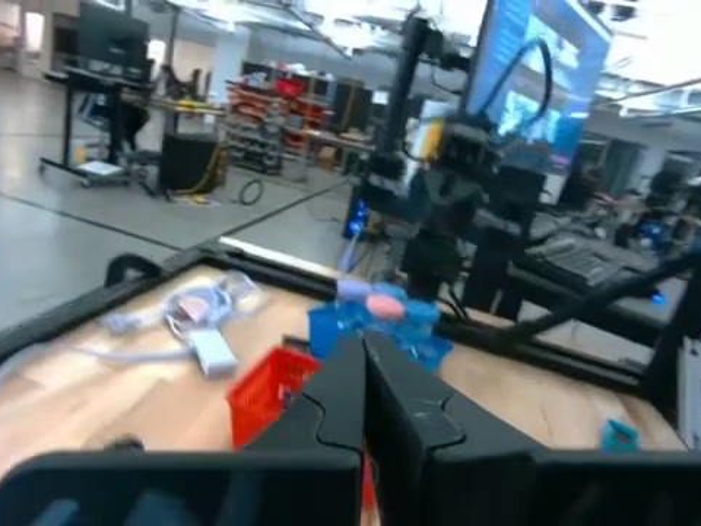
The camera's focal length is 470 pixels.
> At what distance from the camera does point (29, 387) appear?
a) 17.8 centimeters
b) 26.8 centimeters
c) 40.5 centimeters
c
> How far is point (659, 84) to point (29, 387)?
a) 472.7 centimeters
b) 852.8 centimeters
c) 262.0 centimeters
a
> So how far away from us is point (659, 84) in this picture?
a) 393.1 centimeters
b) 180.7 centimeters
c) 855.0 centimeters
a
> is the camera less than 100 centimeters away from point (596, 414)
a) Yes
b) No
a
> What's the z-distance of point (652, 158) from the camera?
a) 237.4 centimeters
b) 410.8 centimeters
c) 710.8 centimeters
b
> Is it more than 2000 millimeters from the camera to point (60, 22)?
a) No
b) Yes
b
